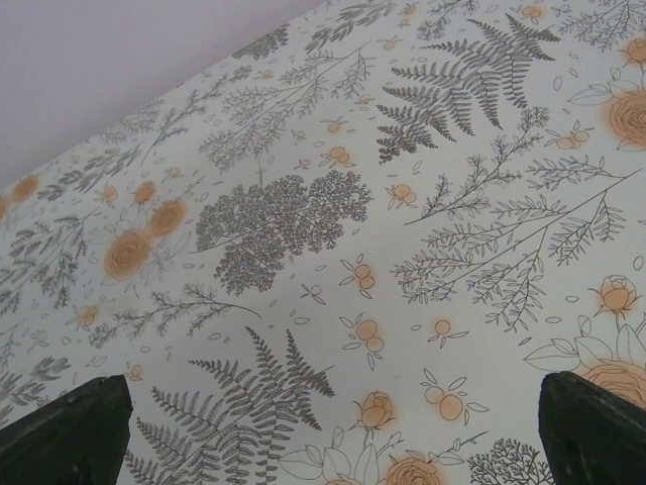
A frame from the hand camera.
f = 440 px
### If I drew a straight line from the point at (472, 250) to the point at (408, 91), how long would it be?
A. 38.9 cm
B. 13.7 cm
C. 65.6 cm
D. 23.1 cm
B

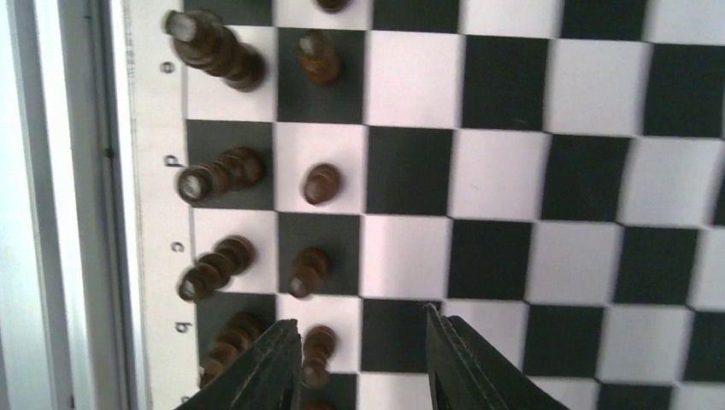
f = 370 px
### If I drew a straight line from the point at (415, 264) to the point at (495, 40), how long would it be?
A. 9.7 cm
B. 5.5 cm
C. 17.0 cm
A

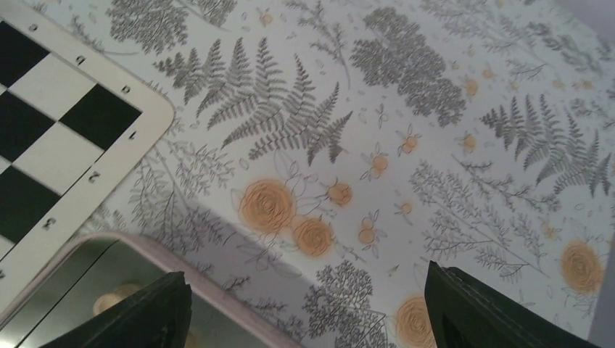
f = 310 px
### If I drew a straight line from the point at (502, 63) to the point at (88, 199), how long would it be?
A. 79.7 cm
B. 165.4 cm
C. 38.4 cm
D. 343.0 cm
C

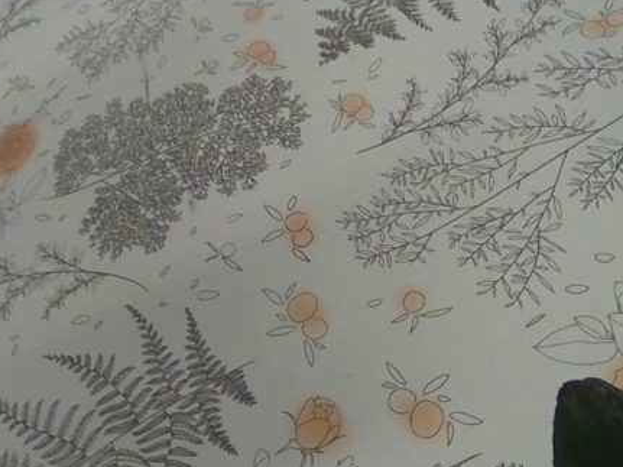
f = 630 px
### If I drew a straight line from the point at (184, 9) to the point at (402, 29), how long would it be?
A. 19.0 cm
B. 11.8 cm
B

